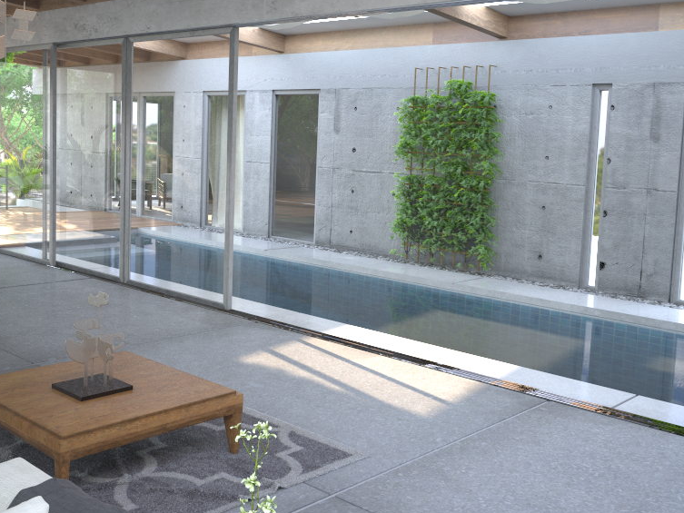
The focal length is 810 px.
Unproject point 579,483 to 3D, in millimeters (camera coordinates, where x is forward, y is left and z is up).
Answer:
(4169, -1218, -1161)

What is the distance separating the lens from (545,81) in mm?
9905

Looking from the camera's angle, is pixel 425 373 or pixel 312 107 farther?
pixel 312 107

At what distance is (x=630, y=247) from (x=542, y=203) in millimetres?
1239

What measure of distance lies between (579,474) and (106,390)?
8.19 feet

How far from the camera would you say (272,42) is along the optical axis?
12909 millimetres

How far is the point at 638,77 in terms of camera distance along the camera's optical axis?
29.9 ft

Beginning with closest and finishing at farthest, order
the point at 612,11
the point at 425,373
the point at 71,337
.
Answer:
the point at 425,373 < the point at 71,337 < the point at 612,11

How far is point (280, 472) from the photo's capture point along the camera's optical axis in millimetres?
4143

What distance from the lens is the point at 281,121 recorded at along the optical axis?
1327cm

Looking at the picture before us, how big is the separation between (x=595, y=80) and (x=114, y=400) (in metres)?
7.35

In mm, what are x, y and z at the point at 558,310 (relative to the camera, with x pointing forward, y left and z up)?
(8887, -2381, -588)

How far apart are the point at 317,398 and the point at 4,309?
12.4ft

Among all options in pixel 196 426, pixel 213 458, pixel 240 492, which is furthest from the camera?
pixel 196 426

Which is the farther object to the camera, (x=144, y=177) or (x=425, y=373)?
(x=144, y=177)

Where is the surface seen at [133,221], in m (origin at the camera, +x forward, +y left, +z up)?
(8.93, 2.30, 0.38)

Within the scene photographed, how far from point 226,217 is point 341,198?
4.74 meters

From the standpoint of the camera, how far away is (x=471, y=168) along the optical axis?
1056 centimetres

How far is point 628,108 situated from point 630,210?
46.5 inches

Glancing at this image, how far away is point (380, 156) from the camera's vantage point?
1180 cm

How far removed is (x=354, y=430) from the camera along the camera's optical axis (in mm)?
4797

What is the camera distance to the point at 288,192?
1328 centimetres

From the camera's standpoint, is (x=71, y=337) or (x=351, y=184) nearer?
(x=71, y=337)
